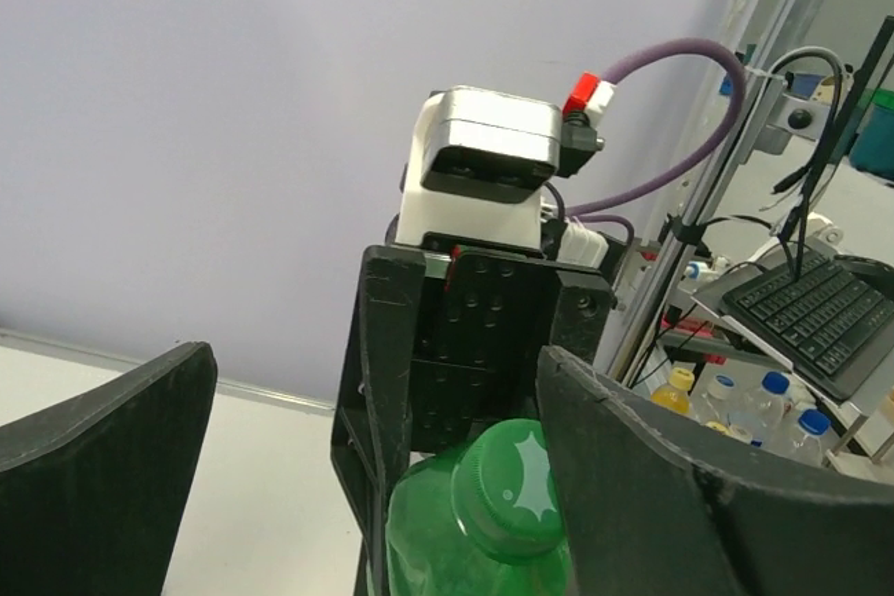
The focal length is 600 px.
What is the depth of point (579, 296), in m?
0.224
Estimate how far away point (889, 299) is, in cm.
76.4
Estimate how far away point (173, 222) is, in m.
0.866
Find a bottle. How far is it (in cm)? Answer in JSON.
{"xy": [476, 543], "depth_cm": 14.3}
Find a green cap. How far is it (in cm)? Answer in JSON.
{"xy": [501, 481], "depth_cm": 13.7}
